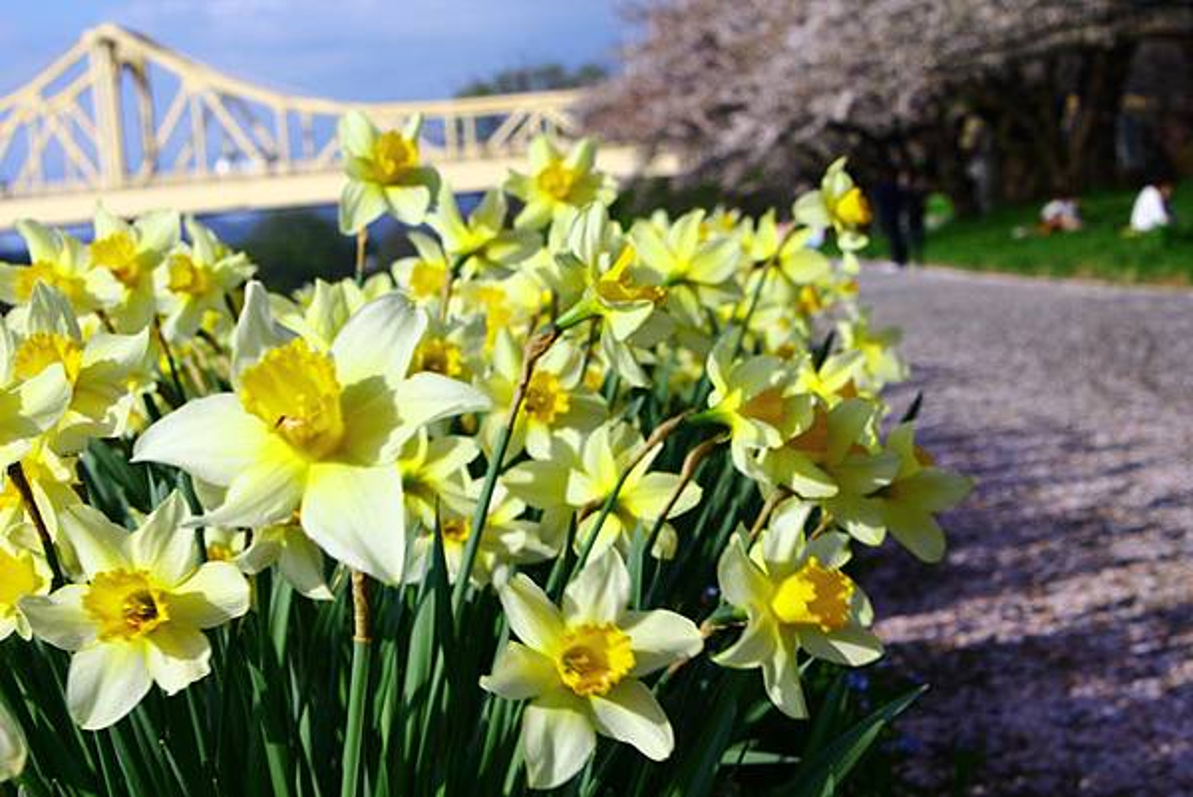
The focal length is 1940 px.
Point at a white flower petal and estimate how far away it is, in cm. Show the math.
Location: (207, 440)
Endpoints: (134, 446), (273, 436)
Apparent size = sqrt((273 - 134)^2 + (446 - 436)^2) = 139 px
Actual size ≈ 3.7 cm
Distance = focal length * actual size / apparent size = 1940 * 3.7 / 139 = 51.6 cm
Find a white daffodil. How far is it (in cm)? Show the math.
Location: (317, 430)
Endpoints: (134, 458), (480, 394)
Apparent size = sqrt((480 - 134)^2 + (458 - 394)^2) = 352 px
Actual size ≈ 9.4 cm
Distance = focal length * actual size / apparent size = 1940 * 9.4 / 352 = 51.8 cm
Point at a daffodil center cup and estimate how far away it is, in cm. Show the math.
Location: (297, 398)
Endpoints: (265, 354), (335, 450)
Apparent size = sqrt((335 - 265)^2 + (450 - 354)^2) = 119 px
Actual size ≈ 3.1 cm
Distance = focal length * actual size / apparent size = 1940 * 3.1 / 119 = 50.5 cm
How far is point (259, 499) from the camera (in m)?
0.51
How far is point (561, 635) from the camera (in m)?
0.57
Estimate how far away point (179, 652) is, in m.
0.56
